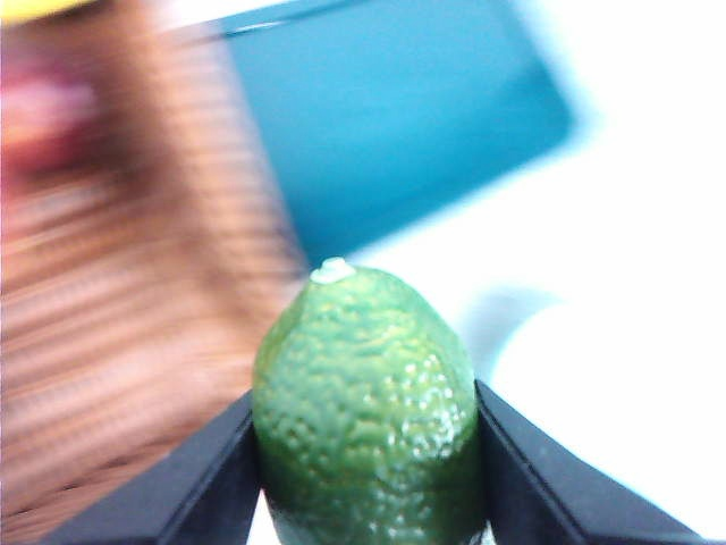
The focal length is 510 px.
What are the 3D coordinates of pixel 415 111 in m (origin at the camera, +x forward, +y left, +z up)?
(0.341, -0.029, 0.107)

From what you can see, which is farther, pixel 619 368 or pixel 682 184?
pixel 682 184

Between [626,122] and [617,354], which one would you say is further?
[626,122]

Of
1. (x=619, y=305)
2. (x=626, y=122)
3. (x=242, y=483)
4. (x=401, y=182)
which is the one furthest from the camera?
(x=626, y=122)

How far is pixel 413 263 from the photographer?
12.57 inches

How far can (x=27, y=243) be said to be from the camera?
25.4 centimetres

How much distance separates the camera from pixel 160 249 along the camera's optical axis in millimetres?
271

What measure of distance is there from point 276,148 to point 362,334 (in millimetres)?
239

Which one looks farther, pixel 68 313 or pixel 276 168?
pixel 276 168

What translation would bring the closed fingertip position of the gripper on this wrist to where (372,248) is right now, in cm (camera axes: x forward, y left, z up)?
(19.0, 0.0, 4.5)

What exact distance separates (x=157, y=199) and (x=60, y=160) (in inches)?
1.72

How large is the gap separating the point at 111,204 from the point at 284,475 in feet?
0.743

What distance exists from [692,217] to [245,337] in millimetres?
346

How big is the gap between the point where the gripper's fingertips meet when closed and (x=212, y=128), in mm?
168

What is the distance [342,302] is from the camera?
9.5 centimetres

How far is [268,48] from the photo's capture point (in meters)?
0.319

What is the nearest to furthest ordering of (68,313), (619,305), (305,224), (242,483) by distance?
(242,483) < (68,313) < (305,224) < (619,305)

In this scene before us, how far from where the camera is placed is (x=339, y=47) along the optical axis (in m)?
0.335

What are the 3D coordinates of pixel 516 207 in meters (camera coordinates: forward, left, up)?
(0.350, -0.098, 0.045)

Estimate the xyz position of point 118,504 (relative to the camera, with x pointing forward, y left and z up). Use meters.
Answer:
(0.075, 0.036, -0.033)

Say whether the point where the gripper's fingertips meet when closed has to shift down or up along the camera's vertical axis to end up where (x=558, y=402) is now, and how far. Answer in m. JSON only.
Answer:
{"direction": "down", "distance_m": 0.052}

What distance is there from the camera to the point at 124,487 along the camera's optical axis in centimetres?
7.9

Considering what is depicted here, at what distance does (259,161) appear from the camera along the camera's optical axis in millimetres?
303

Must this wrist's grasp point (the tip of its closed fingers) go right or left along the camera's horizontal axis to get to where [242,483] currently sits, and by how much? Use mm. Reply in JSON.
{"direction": "left", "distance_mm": 25}

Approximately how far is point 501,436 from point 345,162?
24.8cm

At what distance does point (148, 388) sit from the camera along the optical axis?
0.845ft

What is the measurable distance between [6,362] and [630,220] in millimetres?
391
